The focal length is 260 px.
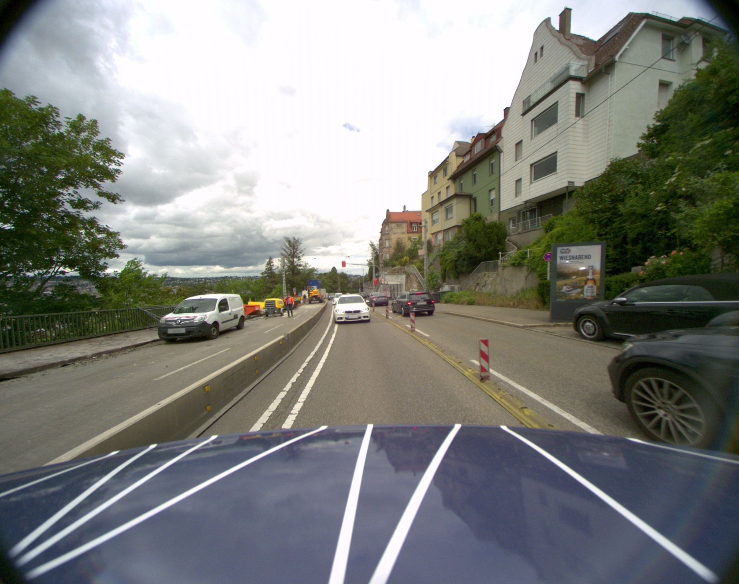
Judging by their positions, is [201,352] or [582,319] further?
[201,352]

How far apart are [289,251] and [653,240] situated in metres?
66.6

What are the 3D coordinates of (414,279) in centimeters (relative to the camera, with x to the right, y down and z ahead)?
(553, -204, 3314)

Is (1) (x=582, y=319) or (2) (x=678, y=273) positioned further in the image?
(2) (x=678, y=273)

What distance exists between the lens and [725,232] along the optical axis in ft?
16.9

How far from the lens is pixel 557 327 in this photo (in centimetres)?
836

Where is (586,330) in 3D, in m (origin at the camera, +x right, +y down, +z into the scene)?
(5.36, 0.89, 6.46)

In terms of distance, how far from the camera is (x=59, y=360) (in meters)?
7.40

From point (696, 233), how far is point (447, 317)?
30.6ft

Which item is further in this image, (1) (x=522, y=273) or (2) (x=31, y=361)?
(1) (x=522, y=273)

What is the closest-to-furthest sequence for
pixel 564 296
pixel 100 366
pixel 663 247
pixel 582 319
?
pixel 582 319 < pixel 100 366 < pixel 564 296 < pixel 663 247

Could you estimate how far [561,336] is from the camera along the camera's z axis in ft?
24.7

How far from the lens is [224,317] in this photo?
10874 mm

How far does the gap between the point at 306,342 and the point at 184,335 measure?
426cm

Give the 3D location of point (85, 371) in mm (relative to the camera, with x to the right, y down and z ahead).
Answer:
(-7286, 1961, 6632)

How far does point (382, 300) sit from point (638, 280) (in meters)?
18.1

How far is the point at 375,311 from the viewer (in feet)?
65.9

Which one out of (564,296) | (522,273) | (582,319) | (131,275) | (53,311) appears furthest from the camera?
(131,275)

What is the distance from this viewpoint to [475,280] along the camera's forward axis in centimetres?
2106

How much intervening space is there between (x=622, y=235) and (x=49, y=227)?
22.4 metres

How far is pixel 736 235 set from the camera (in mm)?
4942

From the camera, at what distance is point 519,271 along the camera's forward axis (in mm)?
16403

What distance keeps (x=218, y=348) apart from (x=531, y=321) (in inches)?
450
